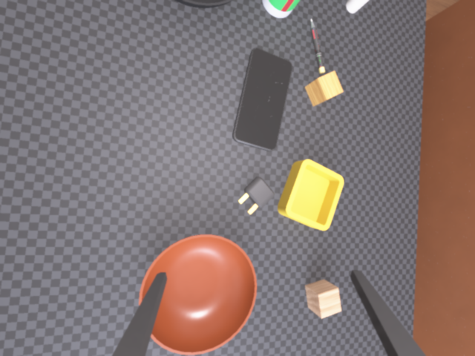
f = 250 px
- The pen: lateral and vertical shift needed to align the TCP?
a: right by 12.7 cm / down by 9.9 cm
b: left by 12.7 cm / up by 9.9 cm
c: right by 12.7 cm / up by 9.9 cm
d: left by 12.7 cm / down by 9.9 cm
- c: right by 12.7 cm / up by 9.9 cm
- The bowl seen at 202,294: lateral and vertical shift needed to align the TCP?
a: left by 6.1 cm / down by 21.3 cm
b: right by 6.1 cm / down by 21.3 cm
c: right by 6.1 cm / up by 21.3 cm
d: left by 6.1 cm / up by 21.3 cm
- a: left by 6.1 cm / down by 21.3 cm
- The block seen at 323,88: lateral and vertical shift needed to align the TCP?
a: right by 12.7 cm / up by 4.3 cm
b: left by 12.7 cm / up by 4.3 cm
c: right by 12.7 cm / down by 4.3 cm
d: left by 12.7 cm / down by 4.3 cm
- a: right by 12.7 cm / up by 4.3 cm
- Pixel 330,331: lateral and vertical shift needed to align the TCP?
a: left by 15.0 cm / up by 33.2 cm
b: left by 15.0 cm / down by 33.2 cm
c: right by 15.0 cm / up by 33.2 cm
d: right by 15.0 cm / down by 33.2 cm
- d: right by 15.0 cm / down by 33.2 cm
